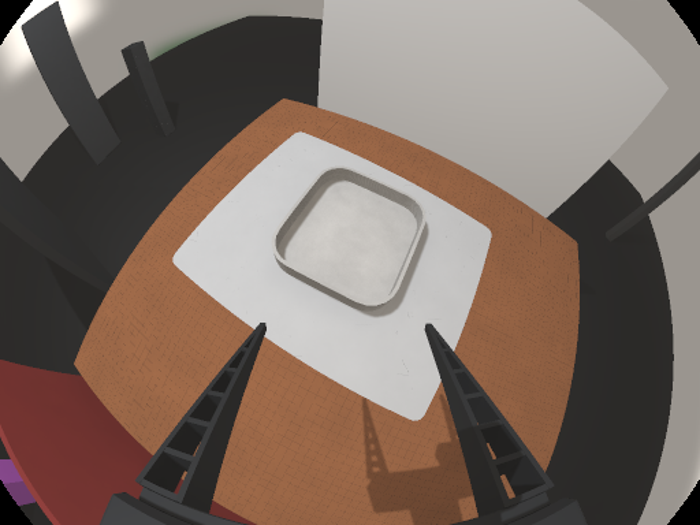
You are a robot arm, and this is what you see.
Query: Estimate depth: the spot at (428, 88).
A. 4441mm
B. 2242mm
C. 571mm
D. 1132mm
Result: C
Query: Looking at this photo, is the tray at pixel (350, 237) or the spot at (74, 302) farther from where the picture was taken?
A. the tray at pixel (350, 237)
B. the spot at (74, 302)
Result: B
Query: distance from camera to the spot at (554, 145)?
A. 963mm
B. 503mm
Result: B
